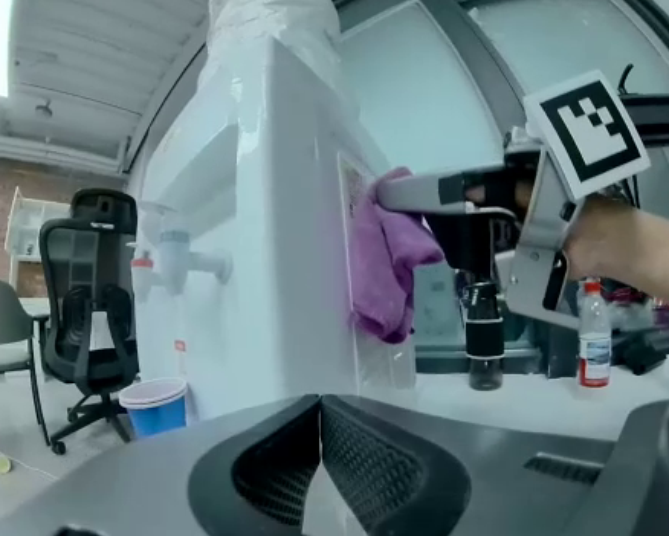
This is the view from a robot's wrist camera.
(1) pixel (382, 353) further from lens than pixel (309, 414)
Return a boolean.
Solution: True
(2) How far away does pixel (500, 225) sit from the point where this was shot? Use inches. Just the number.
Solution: 6.6
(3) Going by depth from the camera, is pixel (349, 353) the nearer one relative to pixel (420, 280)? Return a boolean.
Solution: True
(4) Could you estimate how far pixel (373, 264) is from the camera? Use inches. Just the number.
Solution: 7.3
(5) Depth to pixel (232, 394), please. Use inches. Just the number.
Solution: 6.4
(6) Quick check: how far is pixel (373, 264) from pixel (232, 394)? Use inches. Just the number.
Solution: 6.2
